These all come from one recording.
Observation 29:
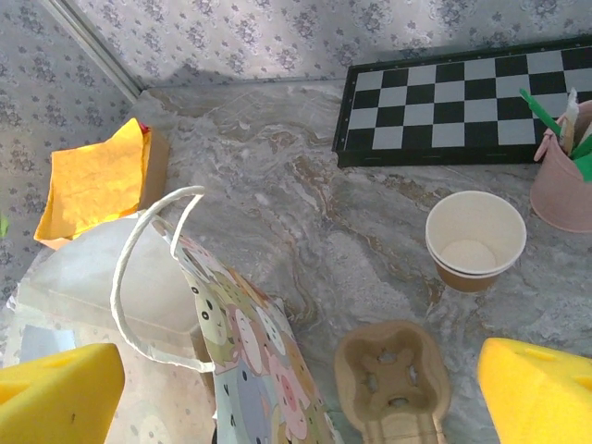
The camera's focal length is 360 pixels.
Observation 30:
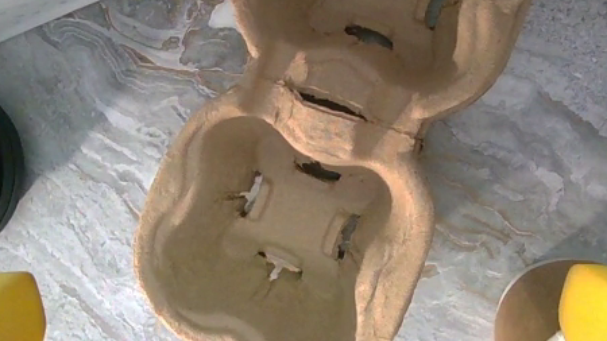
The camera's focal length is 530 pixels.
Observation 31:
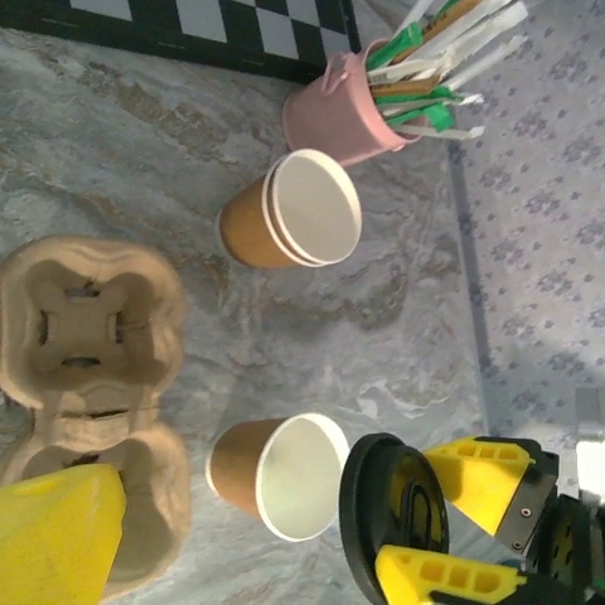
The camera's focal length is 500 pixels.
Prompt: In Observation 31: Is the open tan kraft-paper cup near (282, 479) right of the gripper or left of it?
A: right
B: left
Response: B: left

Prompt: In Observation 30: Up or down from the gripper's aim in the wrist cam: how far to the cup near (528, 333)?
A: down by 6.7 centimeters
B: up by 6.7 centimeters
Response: A: down by 6.7 centimeters

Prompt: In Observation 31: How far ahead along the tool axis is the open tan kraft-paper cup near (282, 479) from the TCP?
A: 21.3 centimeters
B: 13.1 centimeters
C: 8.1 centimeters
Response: A: 21.3 centimeters

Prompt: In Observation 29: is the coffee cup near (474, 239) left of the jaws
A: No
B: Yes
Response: A: No

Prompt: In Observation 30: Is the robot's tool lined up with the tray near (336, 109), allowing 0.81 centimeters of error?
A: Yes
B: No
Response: B: No

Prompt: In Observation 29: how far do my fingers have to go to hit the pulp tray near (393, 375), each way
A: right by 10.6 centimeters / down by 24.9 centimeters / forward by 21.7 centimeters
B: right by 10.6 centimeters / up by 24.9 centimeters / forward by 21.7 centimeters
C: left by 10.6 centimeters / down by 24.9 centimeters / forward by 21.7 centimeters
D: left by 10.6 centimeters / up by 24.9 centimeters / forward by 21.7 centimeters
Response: A: right by 10.6 centimeters / down by 24.9 centimeters / forward by 21.7 centimeters

